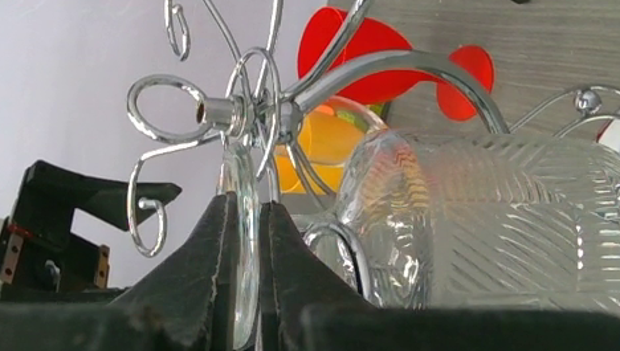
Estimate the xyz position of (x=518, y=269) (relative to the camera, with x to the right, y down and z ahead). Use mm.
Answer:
(51, 23, 146)

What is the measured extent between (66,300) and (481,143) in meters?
0.36

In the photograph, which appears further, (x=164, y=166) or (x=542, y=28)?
(x=164, y=166)

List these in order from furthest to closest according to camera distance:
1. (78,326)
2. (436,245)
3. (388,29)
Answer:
(388,29) > (436,245) > (78,326)

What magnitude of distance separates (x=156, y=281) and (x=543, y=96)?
1.543 feet

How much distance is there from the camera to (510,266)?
146mm

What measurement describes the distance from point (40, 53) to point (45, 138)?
4.64 inches

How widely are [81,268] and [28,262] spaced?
0.154 ft

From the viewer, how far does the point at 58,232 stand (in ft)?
1.48

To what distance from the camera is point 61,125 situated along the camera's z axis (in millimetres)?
772

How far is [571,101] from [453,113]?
12.9 centimetres

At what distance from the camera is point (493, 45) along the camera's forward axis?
0.55 m

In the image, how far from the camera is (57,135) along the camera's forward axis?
2.538 feet

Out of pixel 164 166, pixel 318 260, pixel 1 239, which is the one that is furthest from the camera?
pixel 164 166

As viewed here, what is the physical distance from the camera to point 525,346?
3.5cm

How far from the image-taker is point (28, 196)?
43.9 cm

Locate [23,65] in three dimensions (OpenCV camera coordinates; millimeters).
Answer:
(-384, -147, 727)

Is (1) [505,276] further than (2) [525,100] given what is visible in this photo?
No

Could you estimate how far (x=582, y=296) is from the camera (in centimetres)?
15.0

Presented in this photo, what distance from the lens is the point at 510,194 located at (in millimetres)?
153

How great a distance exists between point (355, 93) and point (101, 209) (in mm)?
241

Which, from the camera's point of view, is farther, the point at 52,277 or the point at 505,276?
the point at 52,277

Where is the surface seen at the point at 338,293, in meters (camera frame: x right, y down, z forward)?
(0.004, 0.017, 0.087)
